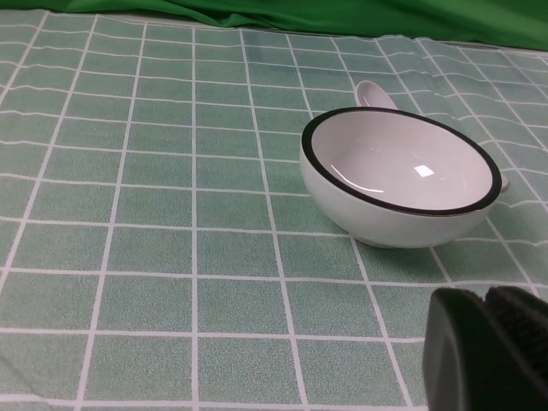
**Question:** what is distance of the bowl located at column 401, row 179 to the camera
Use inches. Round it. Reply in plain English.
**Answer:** Close to 15 inches.

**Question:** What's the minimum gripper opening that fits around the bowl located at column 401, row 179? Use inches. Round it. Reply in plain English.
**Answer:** roughly 4 inches

